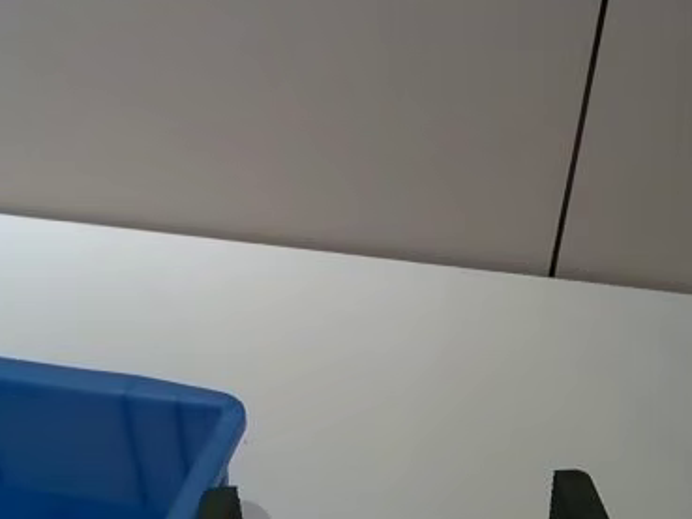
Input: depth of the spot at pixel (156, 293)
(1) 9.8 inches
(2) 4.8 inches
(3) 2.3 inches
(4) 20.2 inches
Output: (4) 20.2 inches
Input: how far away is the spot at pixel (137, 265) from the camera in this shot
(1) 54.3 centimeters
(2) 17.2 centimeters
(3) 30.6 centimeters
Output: (1) 54.3 centimeters
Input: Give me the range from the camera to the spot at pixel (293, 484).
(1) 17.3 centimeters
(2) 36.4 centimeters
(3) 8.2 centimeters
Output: (2) 36.4 centimeters
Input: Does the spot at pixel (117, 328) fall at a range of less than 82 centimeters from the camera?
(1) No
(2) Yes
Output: (2) Yes
